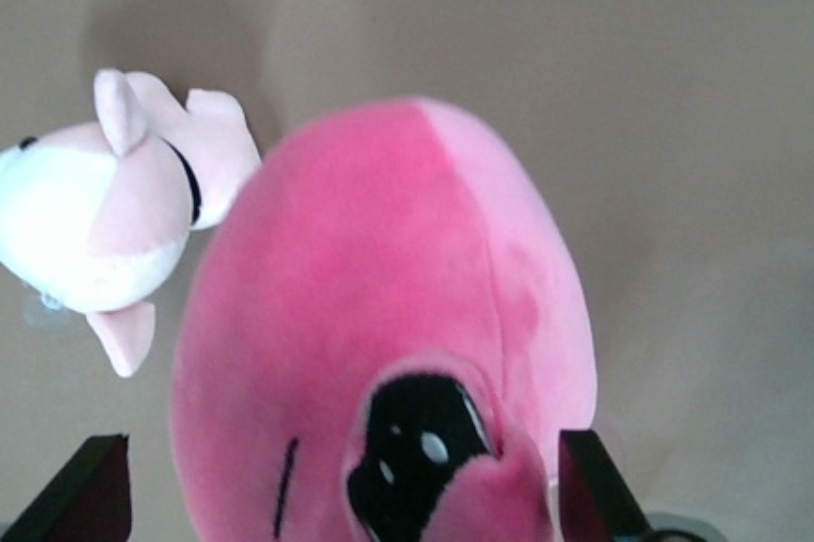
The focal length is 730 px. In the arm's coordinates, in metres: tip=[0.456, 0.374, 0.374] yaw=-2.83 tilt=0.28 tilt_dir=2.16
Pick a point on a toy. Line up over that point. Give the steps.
Toy: pixel (384, 364)
Going straight down, the gripper lands at: (343, 443)
Offset right in the image: about 0.010 m
Offset up in the image: about 0.016 m
Image right, in the arm's axes = (cos(yaw), sin(yaw)) = (cos(-2.83), sin(-2.83)) = (-0.952, -0.307)
Image up, in the arm's axes = (-sin(yaw), cos(yaw)) = (0.307, -0.952)
Move = offset right * image right + offset up * image up = 0.010 * (-0.952, -0.307) + 0.016 * (0.307, -0.952) = (-0.005, -0.018) m
New position = tip + move = (0.456, 0.374) + (-0.005, -0.018) = (0.451, 0.356) m
Length of the move = sqrt((-0.005)^2 + (-0.018)^2) = 0.019 m
Lined up to begin with (within 0.02 m)? 0.019 < 0.02, so yes
